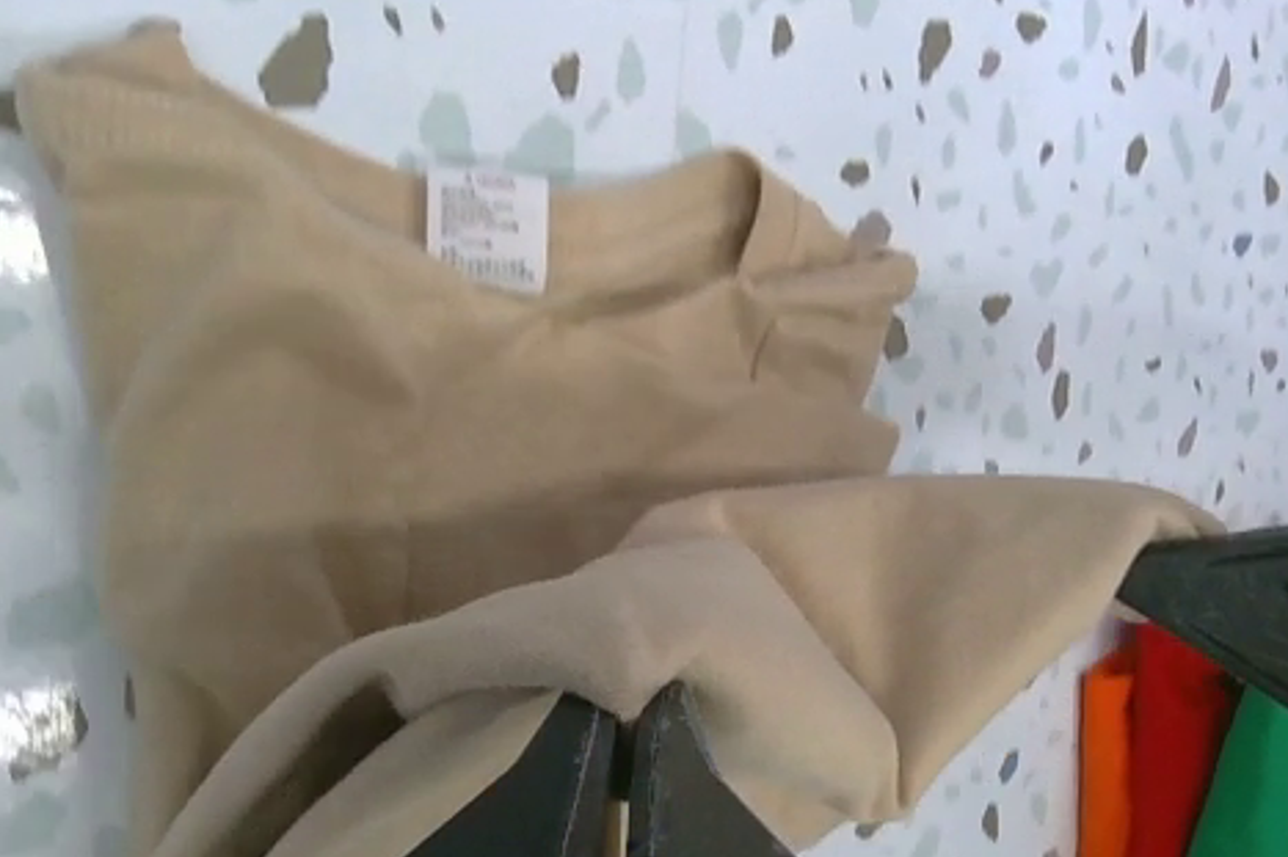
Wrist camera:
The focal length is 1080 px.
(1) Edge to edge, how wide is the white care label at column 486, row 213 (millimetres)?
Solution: roughly 31 millimetres
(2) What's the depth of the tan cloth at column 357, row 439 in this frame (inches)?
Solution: roughly 10.2 inches
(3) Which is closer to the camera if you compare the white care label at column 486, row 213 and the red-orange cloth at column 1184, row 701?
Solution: the white care label
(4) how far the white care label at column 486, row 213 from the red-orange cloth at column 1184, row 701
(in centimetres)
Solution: roughly 37.9 centimetres
